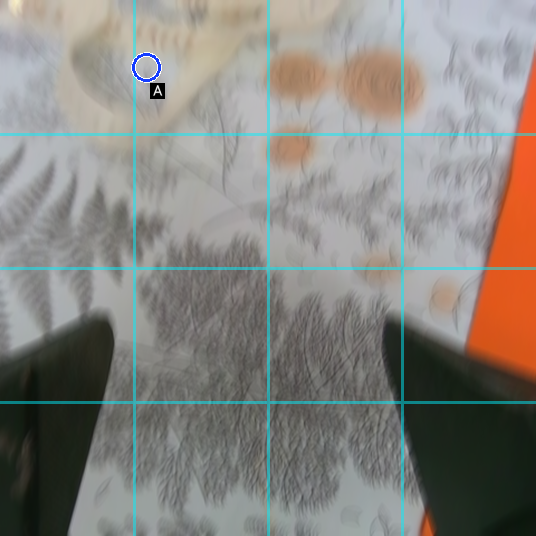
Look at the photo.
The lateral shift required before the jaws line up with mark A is 5.0 cm to the left.
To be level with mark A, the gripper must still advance 13.2 cm.
